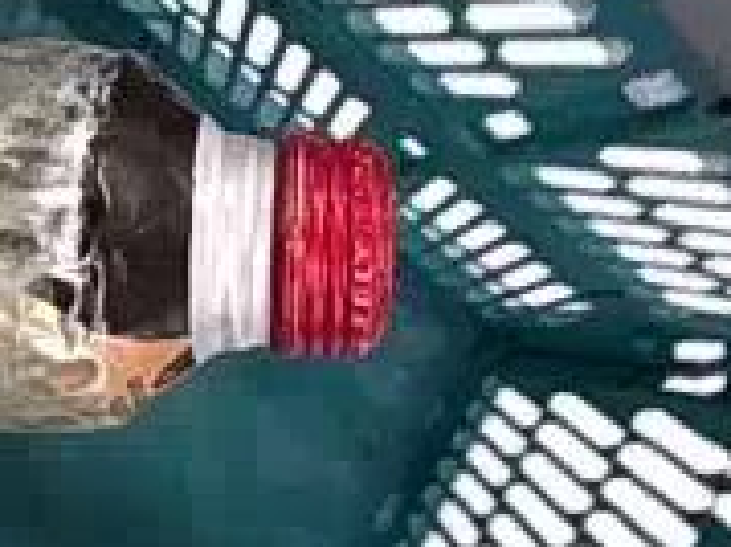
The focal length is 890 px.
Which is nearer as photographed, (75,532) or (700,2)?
(700,2)

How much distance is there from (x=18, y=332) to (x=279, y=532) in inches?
9.76

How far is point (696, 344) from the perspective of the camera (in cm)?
30.5

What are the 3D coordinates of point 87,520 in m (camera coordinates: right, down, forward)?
(-0.100, 0.089, 0.314)

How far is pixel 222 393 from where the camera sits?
0.340 metres

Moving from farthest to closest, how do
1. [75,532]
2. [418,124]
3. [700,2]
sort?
[75,532]
[418,124]
[700,2]

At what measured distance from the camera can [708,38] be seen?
0.188 meters

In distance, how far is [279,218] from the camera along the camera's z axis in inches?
5.60

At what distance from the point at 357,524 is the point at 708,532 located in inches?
5.75

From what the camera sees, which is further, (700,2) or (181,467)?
(181,467)

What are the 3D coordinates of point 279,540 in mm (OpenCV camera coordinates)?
(-35, 106, 354)

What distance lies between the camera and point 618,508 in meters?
0.301

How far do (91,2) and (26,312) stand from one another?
0.714 ft

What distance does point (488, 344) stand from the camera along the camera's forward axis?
0.397 meters

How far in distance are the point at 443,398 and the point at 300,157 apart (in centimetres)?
26.3

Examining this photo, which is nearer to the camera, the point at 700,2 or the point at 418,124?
the point at 700,2

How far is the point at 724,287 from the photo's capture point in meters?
0.267

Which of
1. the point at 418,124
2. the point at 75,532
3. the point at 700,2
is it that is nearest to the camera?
the point at 700,2

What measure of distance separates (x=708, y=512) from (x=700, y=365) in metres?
0.055

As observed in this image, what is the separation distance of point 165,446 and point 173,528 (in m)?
0.031

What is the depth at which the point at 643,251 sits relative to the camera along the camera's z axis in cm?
27.4

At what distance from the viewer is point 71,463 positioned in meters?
0.309

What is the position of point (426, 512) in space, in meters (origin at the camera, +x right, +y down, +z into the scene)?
(0.023, 0.096, 0.365)
